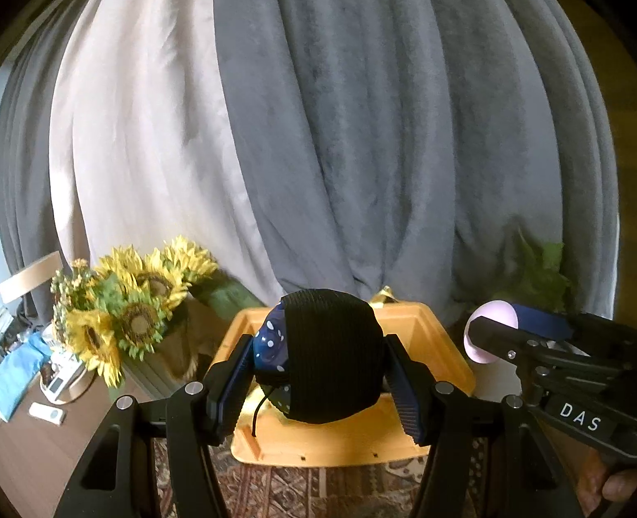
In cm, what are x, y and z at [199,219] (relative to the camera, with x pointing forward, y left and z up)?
(36.5, 18.6, 6.3)

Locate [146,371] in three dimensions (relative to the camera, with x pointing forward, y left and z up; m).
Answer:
(0.267, 0.241, -0.152)

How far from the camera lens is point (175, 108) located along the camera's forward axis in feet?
0.968

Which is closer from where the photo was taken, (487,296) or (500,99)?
(500,99)

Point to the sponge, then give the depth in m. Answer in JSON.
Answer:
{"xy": [501, 315], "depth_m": 0.130}

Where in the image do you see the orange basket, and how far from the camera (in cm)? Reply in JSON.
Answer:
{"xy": [342, 445], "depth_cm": 26.2}

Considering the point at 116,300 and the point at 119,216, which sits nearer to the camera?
the point at 116,300

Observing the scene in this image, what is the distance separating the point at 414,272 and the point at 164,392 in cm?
42.8

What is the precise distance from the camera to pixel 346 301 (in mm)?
104

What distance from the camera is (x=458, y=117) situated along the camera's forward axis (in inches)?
13.26

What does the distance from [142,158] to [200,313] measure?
0.963 feet

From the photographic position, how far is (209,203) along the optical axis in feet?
1.195

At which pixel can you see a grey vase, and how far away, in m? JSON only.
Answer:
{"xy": [154, 374], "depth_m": 0.274}

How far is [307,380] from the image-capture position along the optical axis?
8.1 centimetres

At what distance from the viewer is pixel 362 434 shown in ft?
0.890

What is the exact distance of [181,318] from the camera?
31.4 centimetres

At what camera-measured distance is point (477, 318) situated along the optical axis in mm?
133

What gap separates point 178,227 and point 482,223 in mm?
517

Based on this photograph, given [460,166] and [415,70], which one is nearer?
[415,70]

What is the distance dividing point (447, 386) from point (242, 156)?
1.350 ft
